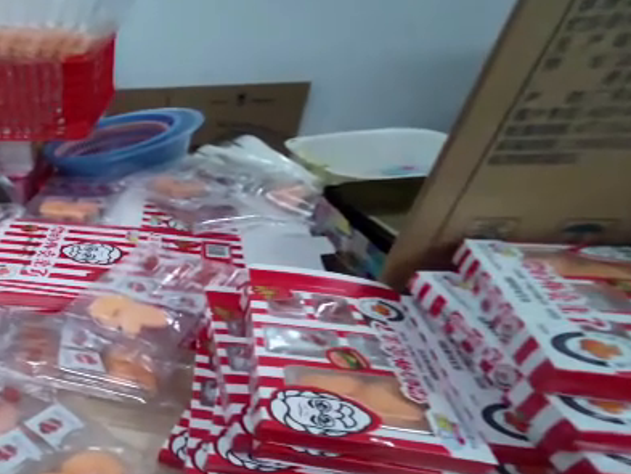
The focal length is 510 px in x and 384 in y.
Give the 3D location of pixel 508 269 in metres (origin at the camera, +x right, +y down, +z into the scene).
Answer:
(0.121, 0.036, 0.488)

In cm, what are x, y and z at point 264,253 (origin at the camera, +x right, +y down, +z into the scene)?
(-5.6, 2.6, 75.8)

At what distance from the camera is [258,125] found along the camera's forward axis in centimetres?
224.3

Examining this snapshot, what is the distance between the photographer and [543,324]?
41.4cm

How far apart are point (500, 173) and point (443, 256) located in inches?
3.79

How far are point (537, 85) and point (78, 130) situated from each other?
538 mm

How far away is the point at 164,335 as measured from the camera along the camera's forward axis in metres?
0.531

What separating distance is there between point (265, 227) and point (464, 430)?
0.509m

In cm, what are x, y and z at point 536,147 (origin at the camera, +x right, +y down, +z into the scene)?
(13.1, -7.7, 50.7)

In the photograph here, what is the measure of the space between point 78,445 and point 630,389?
0.358 metres

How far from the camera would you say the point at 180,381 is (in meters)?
0.501

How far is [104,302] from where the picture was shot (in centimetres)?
54.2

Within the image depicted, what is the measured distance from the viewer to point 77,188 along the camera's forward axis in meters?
0.842

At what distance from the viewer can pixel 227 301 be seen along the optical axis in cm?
54.3

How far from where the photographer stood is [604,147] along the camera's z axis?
1.685 ft

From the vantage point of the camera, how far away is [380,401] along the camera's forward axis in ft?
1.318
